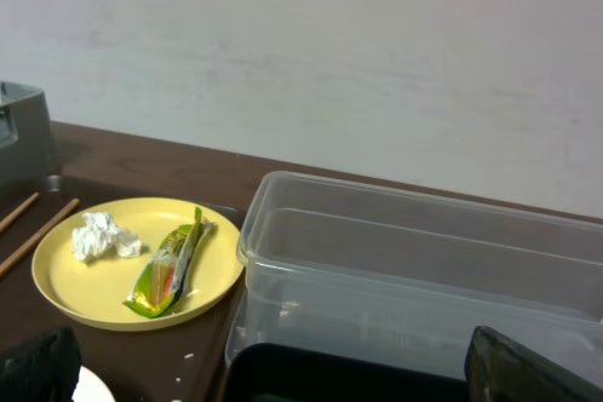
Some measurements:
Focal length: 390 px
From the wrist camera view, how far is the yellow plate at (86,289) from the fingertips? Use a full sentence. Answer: From the end effector fingertips to the yellow plate it is 28cm.
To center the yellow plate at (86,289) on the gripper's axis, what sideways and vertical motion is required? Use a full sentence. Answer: Aligning the claw with the yellow plate at (86,289) in the gripper frame takes 15cm left and 12cm down.
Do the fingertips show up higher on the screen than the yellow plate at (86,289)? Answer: No.
